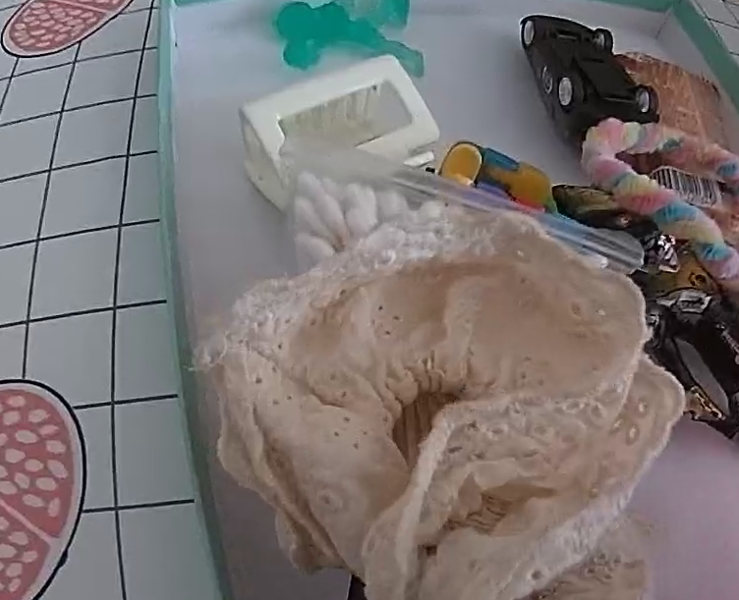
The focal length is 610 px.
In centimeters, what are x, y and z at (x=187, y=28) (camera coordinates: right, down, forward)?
(-7.0, -10.8, 21.2)

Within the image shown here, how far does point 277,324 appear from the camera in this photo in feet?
0.343

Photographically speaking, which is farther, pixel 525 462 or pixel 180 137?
pixel 180 137

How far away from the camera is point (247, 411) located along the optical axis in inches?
3.95

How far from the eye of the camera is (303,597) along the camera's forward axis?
0.136 m

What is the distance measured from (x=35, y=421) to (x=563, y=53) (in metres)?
0.211

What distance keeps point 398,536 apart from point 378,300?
0.144ft

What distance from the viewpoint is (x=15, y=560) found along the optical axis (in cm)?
13.3

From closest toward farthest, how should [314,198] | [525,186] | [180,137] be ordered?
[314,198] → [525,186] → [180,137]

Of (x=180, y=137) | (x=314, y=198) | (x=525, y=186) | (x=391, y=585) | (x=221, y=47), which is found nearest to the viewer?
(x=391, y=585)

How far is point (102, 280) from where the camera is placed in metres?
0.172

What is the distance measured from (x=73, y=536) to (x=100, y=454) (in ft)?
0.078

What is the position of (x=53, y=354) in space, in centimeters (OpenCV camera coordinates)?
(-9.3, 1.2, 16.0)

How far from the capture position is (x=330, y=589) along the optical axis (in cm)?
13.8

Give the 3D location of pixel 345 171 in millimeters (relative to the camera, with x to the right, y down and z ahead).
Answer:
(-6, -30, 136)

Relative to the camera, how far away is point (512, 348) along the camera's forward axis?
11.1 cm

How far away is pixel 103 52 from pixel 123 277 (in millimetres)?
111

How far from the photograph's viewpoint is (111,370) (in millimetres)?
160

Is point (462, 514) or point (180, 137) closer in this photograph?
point (462, 514)

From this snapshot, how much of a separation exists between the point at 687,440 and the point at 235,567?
0.138 m

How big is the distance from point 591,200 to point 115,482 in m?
0.151

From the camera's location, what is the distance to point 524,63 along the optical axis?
229mm

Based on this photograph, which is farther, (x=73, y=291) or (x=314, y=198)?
(x=73, y=291)
